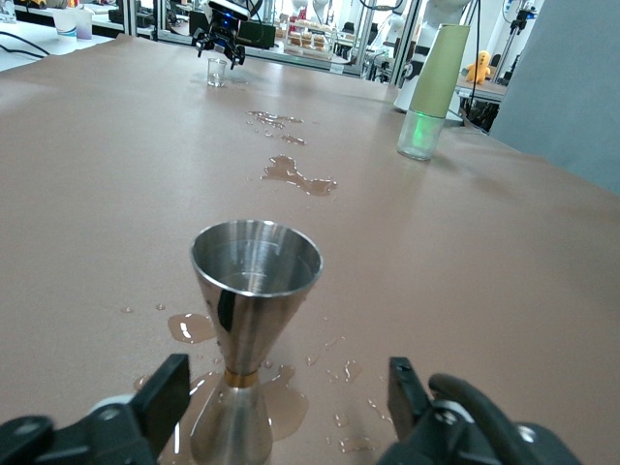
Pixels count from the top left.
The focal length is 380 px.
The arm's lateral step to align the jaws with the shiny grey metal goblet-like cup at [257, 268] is 13 millimetres to the left.
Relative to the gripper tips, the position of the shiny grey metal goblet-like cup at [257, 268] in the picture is higher.
